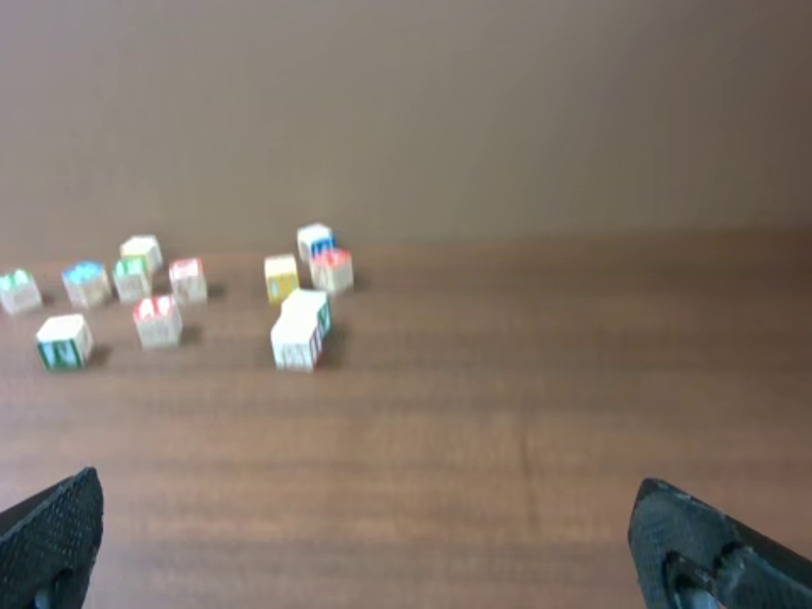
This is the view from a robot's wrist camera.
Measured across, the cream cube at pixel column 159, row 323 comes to 3.7 centimeters.
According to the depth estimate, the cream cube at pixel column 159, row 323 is 45.9 centimeters from the camera.
